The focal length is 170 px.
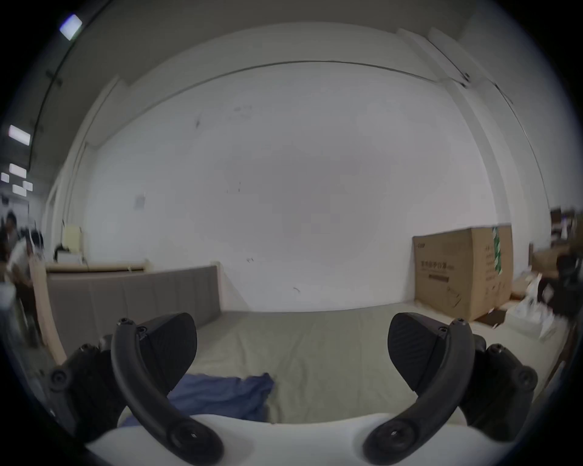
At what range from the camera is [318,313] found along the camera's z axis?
1.10 meters

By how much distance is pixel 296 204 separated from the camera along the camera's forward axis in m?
1.26

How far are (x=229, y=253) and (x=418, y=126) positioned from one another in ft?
7.06

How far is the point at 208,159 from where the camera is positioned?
1.39 metres

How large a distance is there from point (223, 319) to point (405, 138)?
211.3 centimetres

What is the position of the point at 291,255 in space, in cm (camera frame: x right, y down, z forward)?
(-0.3, 15.7, 122.3)

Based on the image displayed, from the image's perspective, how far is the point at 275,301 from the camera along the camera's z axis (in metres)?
1.20

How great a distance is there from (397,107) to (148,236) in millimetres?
2905

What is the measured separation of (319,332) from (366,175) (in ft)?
3.77

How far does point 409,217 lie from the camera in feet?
3.80

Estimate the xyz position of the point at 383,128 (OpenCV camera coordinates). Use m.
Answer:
(0.841, -0.971, 1.250)

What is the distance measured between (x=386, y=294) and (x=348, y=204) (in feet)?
2.42

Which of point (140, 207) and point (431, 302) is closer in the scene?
point (431, 302)

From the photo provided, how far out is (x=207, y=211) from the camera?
132.5cm

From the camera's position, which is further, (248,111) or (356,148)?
(248,111)

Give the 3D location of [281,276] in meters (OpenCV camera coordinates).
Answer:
(-0.072, 0.309, 1.214)

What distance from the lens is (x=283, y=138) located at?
1.33 m

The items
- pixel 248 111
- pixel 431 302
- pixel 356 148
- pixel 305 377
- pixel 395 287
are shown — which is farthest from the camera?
pixel 248 111

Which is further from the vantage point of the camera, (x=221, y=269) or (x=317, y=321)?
(x=221, y=269)

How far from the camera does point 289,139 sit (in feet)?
4.34

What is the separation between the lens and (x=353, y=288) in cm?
115.4

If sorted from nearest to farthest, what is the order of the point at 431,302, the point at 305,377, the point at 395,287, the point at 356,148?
the point at 305,377 < the point at 431,302 < the point at 395,287 < the point at 356,148

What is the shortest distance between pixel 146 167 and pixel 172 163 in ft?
1.57
